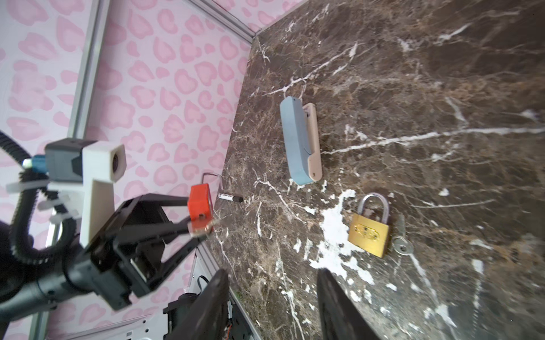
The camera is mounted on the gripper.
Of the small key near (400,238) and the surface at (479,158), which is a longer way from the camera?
The small key near (400,238)
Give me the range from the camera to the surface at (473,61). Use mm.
207 millimeters
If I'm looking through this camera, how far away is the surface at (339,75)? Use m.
0.344 meters
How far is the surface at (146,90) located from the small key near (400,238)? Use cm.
70.3 centimeters
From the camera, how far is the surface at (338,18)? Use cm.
36.9 centimeters
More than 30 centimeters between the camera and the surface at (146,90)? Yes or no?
Yes
